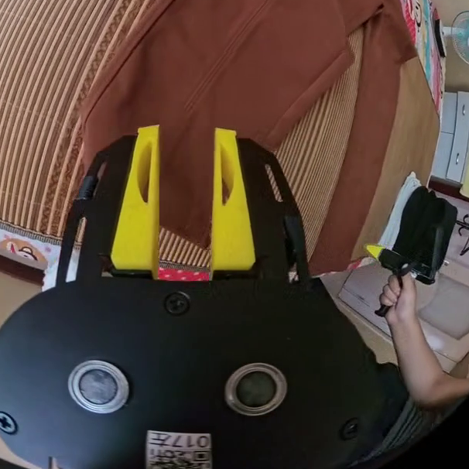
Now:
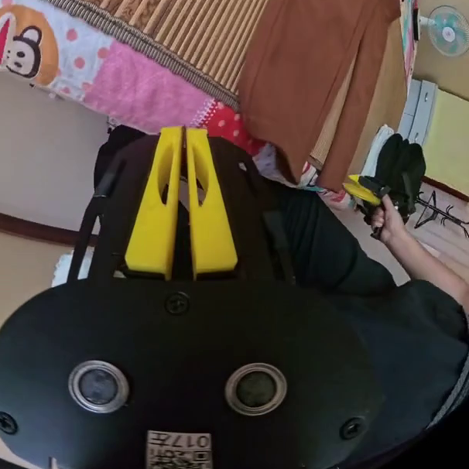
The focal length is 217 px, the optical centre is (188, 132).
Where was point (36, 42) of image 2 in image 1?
[31, 252]
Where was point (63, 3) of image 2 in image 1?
[35, 237]
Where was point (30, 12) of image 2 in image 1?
[21, 241]
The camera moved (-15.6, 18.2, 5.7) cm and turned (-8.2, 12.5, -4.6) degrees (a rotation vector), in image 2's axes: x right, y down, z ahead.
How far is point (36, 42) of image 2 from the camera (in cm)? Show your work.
In image 1: (31, 252)
Lens distortion: too large to triangulate
Depth ≈ 13.3 cm
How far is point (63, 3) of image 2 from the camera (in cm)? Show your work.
In image 1: (35, 237)
Lens distortion: too large to triangulate
Depth ≈ 12.8 cm
